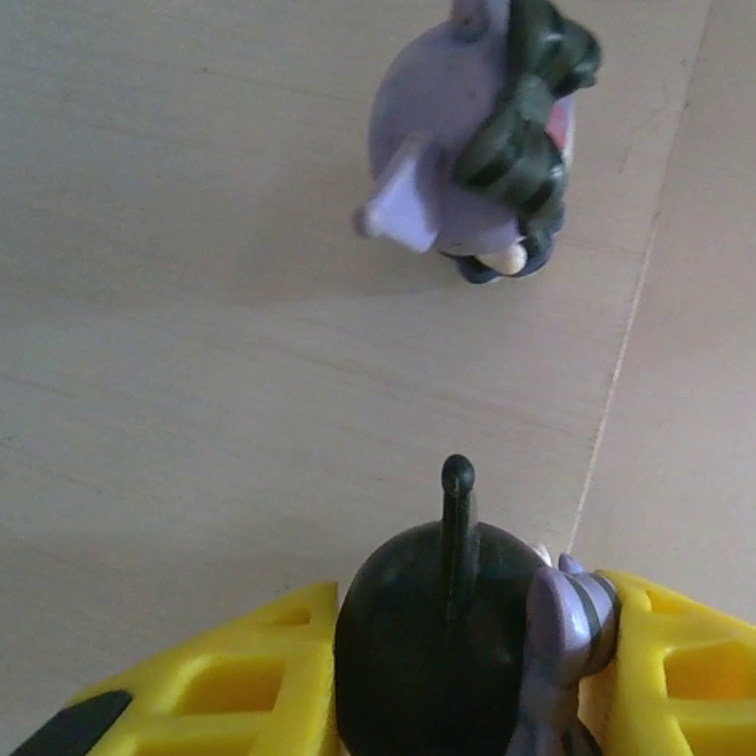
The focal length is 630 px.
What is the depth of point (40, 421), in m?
0.15
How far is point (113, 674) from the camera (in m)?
0.13
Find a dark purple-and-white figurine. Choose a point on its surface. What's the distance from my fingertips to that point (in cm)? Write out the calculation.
Where the fingertips would meet: at (472, 619), depth ≈ 9.4 cm
Dark purple-and-white figurine: at (472, 113), depth ≈ 8.9 cm
Forward = object depth - fingertip depth = 8.9 - 9.4 = -0.5 cm
Right of the fingertips ≈ 0.0 cm
Down from the fingertips ≈ -7.3 cm
Total distance = √(forward² + right² + down²) = √((-0.5)² + 0.0² + (-7.3)²) = 7.3 cm
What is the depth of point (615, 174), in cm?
13.9
